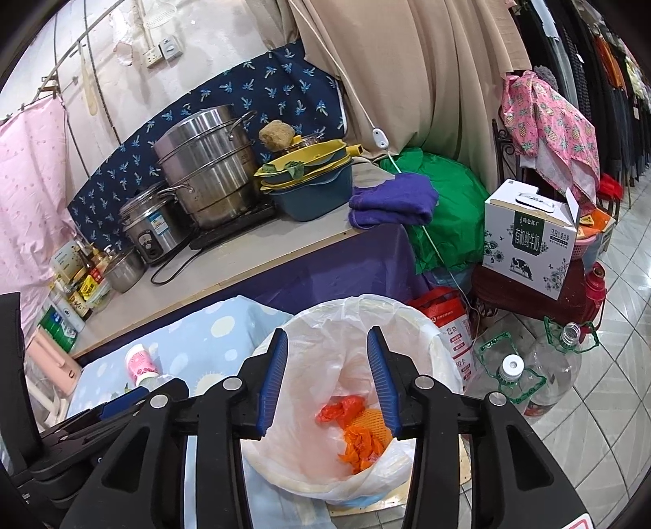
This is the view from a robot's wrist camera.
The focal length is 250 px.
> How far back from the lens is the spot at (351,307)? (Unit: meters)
The spot at (351,307) sits 0.334 meters from the camera.
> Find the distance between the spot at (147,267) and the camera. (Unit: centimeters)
In camera coordinates, the spot at (147,267) has a depth of 81.6 centimeters.
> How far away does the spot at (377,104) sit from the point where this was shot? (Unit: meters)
The camera sees the spot at (377,104) at a depth of 0.710 meters.
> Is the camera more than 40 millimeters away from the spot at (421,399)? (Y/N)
Y
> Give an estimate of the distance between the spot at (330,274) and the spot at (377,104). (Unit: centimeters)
distance from the spot at (330,274) to the spot at (377,104) is roughly 60.6 centimeters
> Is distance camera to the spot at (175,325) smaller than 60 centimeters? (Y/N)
Y
